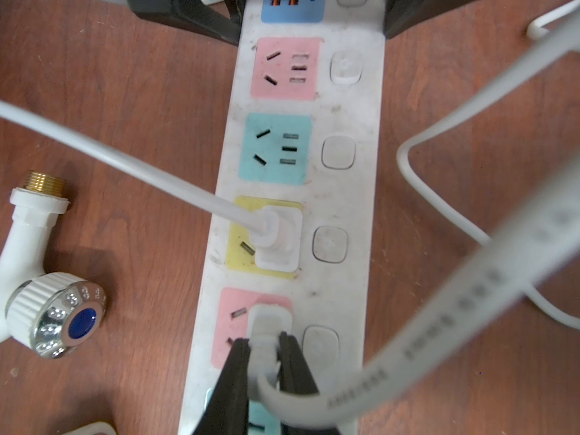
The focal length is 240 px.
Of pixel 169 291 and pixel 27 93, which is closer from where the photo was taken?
pixel 169 291

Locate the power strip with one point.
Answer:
(355, 189)

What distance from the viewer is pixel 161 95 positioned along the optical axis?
16.2 cm

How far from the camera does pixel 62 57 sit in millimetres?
170

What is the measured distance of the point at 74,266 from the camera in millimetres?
149

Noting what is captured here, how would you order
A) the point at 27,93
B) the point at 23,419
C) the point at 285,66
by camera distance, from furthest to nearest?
the point at 27,93 → the point at 23,419 → the point at 285,66

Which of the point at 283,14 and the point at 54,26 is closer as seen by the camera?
the point at 283,14

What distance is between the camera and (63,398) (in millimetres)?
138

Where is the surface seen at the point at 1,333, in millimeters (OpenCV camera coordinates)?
(-167, 63, 128)

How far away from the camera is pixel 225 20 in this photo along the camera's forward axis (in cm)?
11.4

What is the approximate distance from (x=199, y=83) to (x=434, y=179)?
6.29 inches

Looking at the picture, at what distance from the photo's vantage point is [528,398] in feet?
0.436

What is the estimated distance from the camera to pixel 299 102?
0.379 ft

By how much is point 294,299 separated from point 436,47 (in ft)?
0.554

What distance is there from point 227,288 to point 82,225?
0.407 feet

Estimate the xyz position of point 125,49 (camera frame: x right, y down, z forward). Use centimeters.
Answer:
(-12.1, -11.5, 16.8)

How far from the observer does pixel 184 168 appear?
0.508 ft

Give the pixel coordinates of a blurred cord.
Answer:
[494, 282]

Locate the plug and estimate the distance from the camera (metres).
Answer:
(271, 320), 0.096 metres

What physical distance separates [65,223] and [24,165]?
0.056 metres
